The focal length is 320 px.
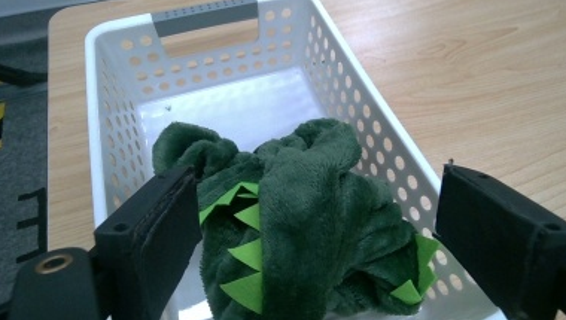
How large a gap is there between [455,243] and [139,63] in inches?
9.86

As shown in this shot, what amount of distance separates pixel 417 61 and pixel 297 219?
0.26m

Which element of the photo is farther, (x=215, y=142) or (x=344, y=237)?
(x=215, y=142)

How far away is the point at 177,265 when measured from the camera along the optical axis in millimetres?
82

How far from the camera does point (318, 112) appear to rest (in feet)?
0.94

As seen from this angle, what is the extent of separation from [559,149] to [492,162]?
0.07 metres

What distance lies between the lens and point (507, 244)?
0.234ft

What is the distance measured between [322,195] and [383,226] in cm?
4.0

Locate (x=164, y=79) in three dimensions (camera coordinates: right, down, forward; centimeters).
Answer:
(-9.9, -6.8, 27.3)

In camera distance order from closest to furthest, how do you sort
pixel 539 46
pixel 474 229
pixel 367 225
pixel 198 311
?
pixel 474 229, pixel 367 225, pixel 198 311, pixel 539 46

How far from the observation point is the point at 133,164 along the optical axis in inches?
8.68

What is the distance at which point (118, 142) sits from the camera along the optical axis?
0.677ft

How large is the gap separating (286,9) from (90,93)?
0.16 meters

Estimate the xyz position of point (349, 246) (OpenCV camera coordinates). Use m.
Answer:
(0.029, 0.038, 0.143)

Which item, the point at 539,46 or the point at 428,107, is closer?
the point at 428,107

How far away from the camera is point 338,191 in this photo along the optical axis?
14.6cm

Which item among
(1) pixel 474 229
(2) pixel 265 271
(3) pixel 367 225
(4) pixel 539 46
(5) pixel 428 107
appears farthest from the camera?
(4) pixel 539 46

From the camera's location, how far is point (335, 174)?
0.473 ft

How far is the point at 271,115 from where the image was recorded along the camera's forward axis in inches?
11.19

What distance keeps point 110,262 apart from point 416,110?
285 millimetres

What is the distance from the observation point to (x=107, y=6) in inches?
14.20

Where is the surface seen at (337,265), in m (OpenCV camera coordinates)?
(0.024, 0.046, 0.139)

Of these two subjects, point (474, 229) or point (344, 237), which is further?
point (344, 237)
